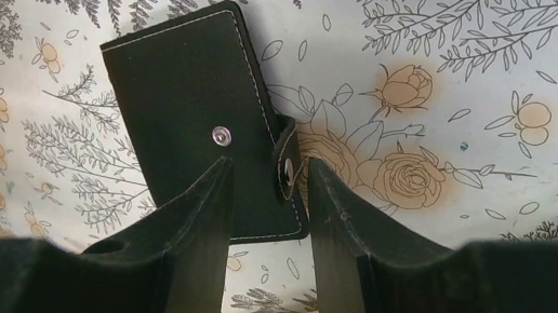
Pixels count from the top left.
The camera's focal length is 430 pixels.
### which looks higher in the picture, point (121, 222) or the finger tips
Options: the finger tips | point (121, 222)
the finger tips

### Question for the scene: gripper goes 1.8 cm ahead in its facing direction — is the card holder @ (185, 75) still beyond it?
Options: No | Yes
Yes

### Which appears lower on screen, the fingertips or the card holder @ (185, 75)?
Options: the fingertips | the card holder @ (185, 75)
the fingertips

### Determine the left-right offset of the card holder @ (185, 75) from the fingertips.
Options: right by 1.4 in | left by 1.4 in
left by 1.4 in

